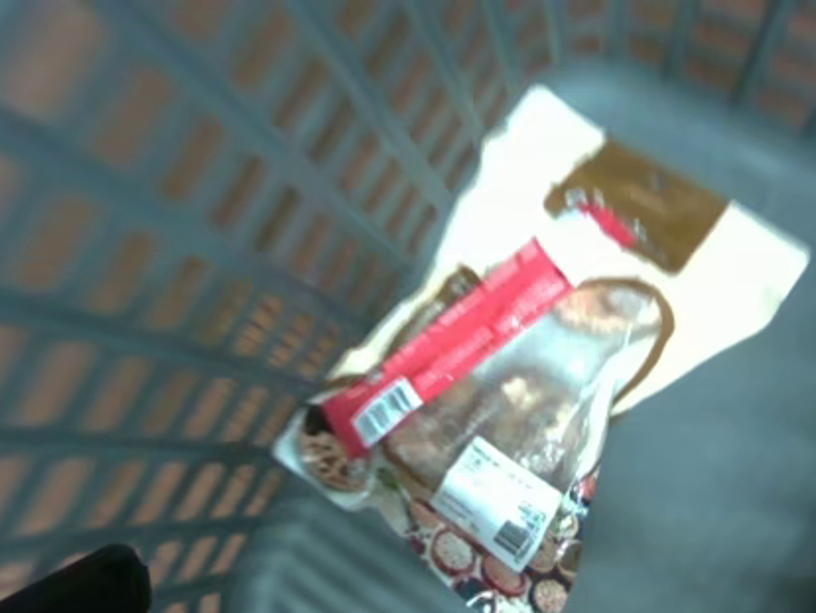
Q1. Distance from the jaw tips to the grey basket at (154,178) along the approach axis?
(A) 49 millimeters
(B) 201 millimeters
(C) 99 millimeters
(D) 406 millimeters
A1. C

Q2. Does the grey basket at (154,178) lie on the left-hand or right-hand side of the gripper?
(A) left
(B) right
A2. A

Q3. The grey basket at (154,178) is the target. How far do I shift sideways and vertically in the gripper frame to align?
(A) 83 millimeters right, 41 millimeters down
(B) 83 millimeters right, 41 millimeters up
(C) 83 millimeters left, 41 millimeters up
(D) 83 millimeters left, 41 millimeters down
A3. C

